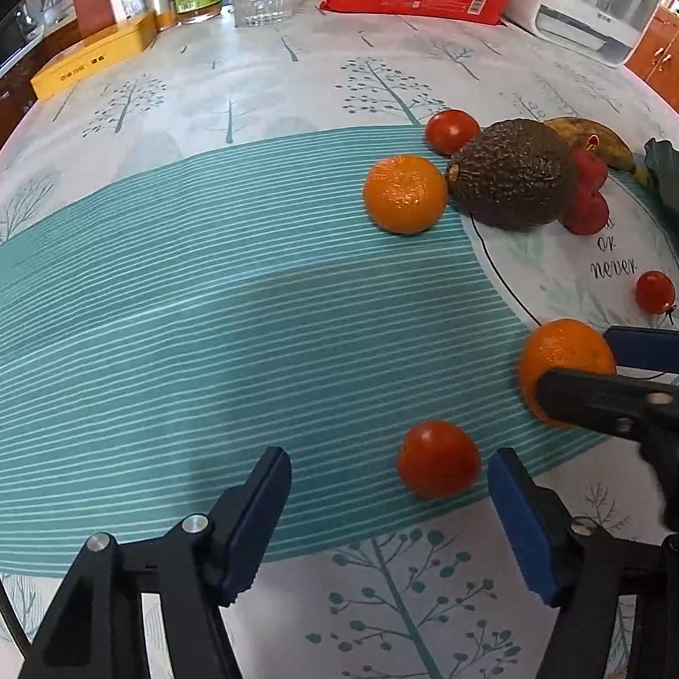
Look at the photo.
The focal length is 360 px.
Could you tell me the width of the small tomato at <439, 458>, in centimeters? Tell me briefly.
Roughly 3.0 centimeters.
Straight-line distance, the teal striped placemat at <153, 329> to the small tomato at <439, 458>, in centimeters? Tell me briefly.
About 13.6 centimeters, straight-line.
